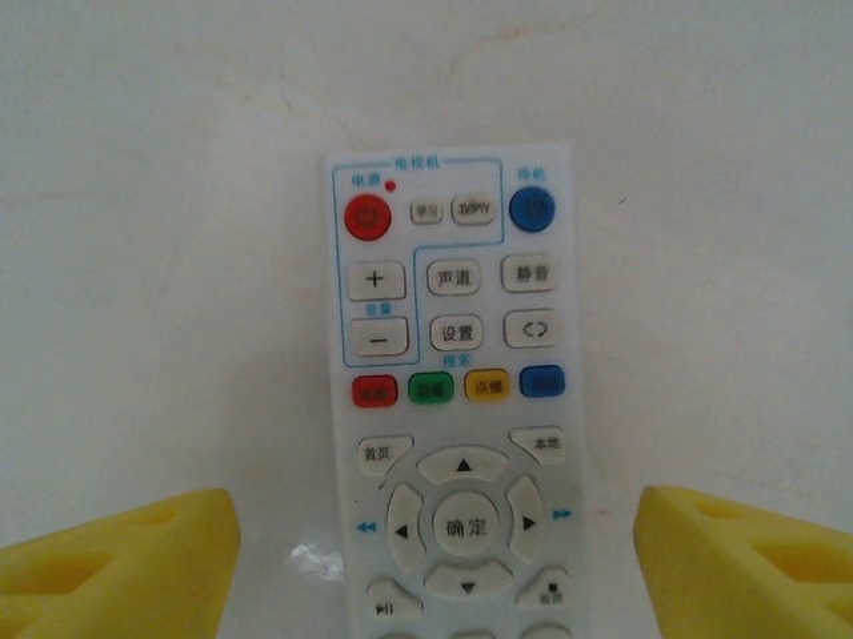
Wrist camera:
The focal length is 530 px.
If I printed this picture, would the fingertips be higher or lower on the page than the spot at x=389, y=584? Higher.
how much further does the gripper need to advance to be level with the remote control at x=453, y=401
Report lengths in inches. 0.3 inches.
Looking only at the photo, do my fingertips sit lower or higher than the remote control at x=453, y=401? Lower.
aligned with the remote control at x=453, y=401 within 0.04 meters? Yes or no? yes
